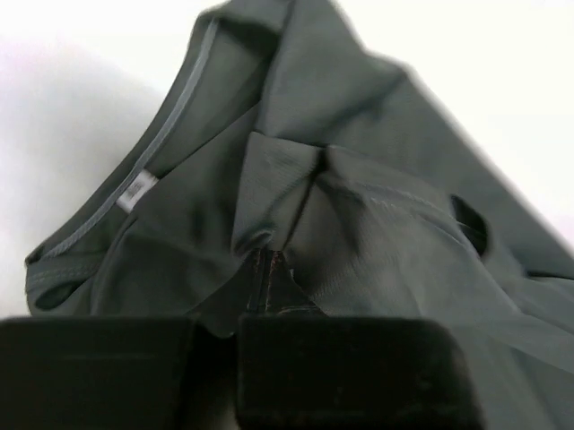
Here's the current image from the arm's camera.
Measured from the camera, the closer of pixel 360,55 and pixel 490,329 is pixel 360,55.
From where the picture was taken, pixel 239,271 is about 11 centimetres away.
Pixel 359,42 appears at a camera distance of 17 centimetres.
